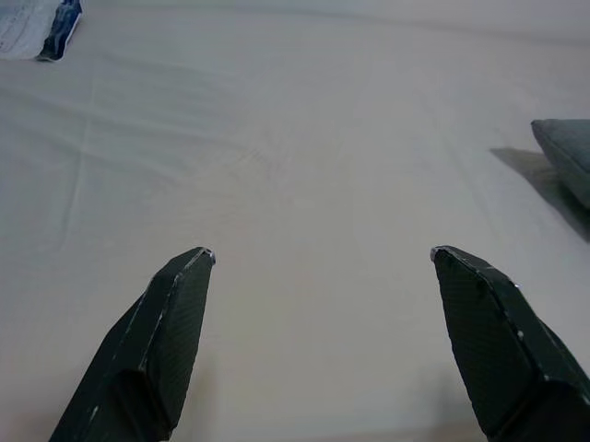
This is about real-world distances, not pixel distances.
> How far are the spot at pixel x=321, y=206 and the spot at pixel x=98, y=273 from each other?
Around 0.245 m.
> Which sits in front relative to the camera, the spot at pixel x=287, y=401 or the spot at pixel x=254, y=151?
The spot at pixel x=287, y=401, by the look of it.
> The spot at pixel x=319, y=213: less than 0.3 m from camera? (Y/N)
N
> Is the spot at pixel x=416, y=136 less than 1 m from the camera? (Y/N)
Y
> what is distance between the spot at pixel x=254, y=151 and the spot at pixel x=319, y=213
I'd say 0.131 m.
